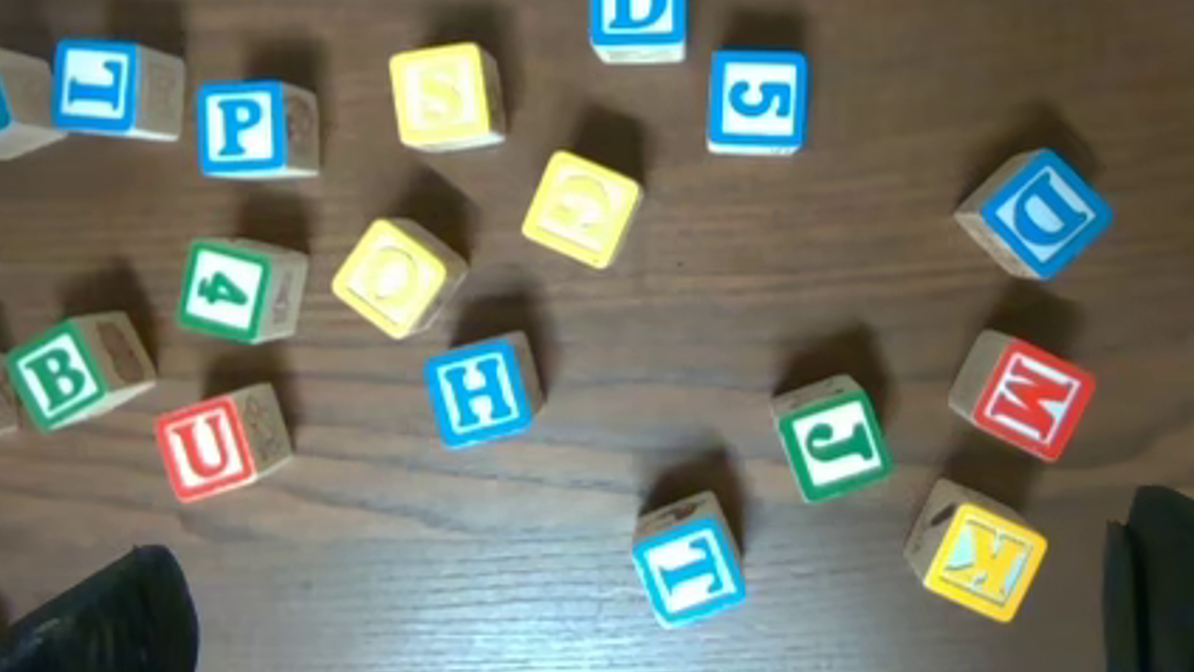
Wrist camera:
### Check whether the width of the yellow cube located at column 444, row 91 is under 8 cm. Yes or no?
Yes

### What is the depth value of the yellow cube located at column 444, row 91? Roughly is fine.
12 in

